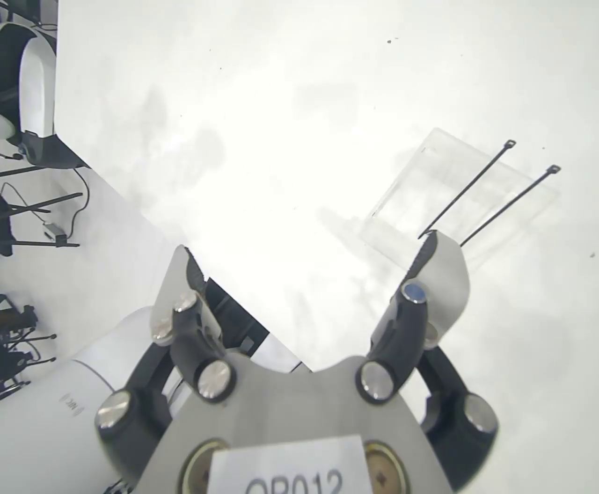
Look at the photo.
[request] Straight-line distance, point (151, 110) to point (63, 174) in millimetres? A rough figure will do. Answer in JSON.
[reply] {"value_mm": 2412}
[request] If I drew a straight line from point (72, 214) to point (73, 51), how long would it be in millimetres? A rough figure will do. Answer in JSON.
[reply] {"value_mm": 2305}
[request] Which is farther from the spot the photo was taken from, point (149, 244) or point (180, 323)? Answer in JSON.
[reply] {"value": "point (149, 244)"}
